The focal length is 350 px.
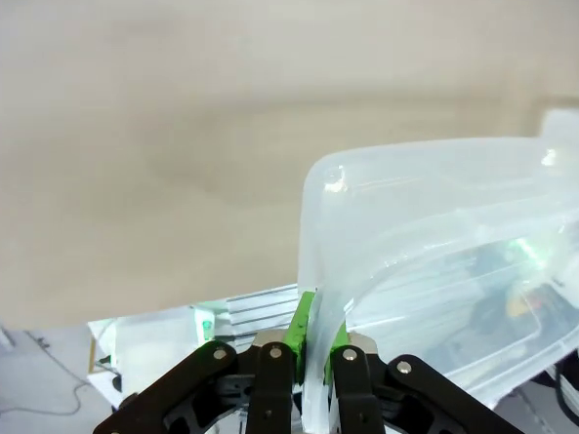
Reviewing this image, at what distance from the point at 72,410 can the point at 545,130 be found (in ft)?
7.707

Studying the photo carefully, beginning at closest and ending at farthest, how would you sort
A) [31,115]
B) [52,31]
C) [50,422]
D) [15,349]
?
[52,31] < [31,115] < [15,349] < [50,422]

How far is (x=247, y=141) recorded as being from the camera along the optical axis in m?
0.291

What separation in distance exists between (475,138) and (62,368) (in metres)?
1.904

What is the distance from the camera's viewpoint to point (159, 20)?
220 millimetres

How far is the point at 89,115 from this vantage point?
0.241 metres

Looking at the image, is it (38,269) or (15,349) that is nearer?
(38,269)

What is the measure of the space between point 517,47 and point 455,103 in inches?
4.43

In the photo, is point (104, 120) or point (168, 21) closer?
point (168, 21)

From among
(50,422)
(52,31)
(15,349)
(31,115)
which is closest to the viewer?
(52,31)

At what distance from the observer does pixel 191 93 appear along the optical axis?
10.11 inches

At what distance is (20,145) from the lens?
9.10 inches

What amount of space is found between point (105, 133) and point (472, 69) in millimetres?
346

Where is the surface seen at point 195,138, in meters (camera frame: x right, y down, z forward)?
(-0.076, -0.064, 0.277)

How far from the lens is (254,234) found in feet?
1.124

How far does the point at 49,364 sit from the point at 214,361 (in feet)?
6.115

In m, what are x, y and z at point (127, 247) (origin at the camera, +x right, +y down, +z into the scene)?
(-0.153, 0.028, 0.310)

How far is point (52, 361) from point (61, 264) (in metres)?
1.579

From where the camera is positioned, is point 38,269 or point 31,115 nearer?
point 31,115

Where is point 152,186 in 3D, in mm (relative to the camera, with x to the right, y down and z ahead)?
(-117, -26, 288)

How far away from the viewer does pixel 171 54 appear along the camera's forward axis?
0.236 m

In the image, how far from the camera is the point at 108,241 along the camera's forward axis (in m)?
0.302

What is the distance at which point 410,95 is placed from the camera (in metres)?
0.306
